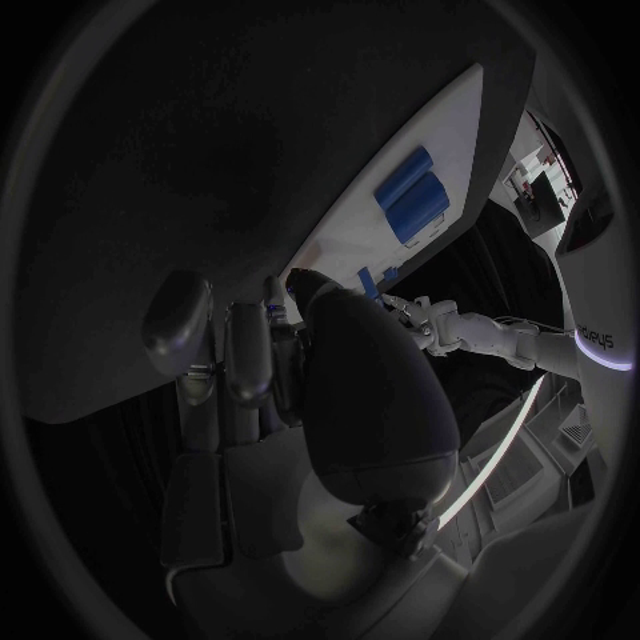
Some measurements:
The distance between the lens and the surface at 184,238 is 8.4 centimetres.
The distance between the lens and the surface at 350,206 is 13.2 centimetres.
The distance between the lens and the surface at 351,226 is 16.2 centimetres.
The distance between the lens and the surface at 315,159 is 8.8 centimetres.
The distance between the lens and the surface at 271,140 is 6.7 centimetres.
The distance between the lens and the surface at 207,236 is 9.4 centimetres.
